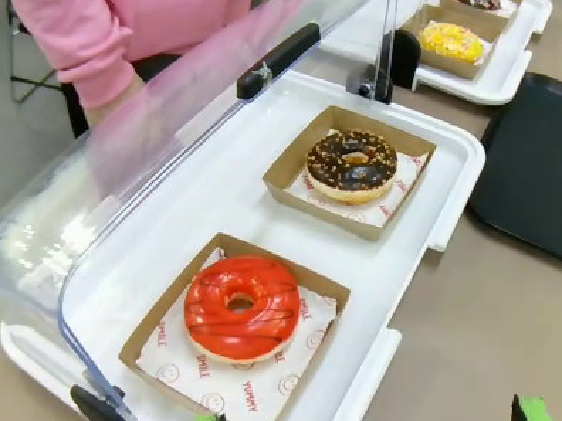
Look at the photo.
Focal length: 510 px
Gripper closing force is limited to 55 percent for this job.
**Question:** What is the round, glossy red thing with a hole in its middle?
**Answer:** It is a donut with red icing and darker stripes.

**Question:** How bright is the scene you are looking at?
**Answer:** Brightly lit

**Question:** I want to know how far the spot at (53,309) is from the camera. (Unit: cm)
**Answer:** The distance from the camera to the spot at (53,309) is 24.7 cm.

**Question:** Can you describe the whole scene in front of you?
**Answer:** Donuts with different toppings sit in small cardboard trays lined with printed paper, on white trays with clear covers. A person in a pink top is at the upper left, and a dark tray lies on the brownish surface at the right.

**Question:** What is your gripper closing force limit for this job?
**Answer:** My gripper closing force is limited to 55 percent.

